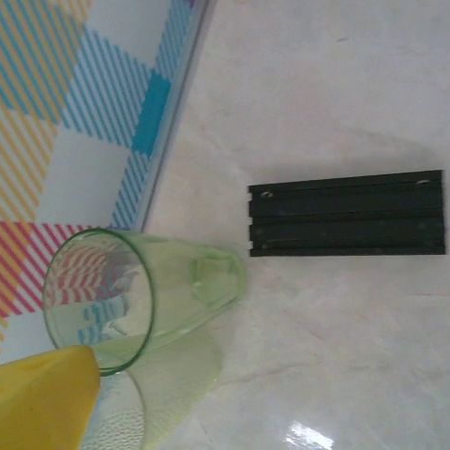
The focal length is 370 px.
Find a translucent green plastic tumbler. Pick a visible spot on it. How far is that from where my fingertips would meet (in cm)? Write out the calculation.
Where the fingertips would meet: pixel (278, 365), depth ≈ 9.3 cm
Translucent green plastic tumbler: pixel (187, 286), depth ≈ 22.7 cm
Forward = object depth - fingertip depth = 22.7 - 9.3 = 13.4 cm
Right of the fingertips ≈ -5.4 cm
Down from the fingertips ≈ 0.2 cm
Distance = sqrt(forward^2 + right^2 + down^2) = sqrt(13.4^2 + (-5.4)^2 + 0.2^2) = 14.4 cm
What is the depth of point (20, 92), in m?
0.277
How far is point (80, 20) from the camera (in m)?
0.302
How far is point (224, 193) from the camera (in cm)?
33.7
